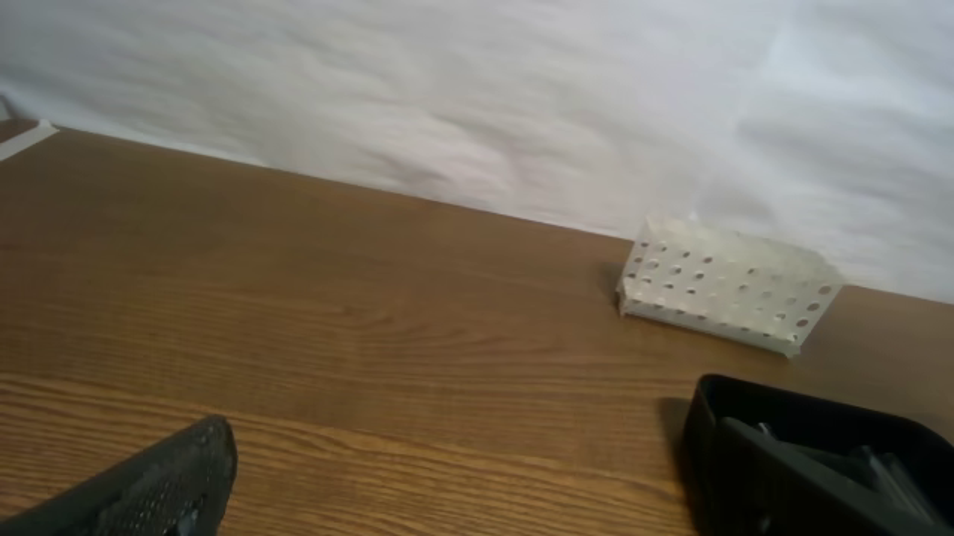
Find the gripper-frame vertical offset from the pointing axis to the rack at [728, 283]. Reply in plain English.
The gripper's vertical error to the rack at [728, 283], expressed in its own frame, is 14.6 centimetres down.
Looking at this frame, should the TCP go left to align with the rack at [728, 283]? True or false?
False.
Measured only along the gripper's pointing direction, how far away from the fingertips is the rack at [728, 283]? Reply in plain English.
In the gripper's forward direction, the gap from the tips to the rack at [728, 283] measures 35.3 centimetres.
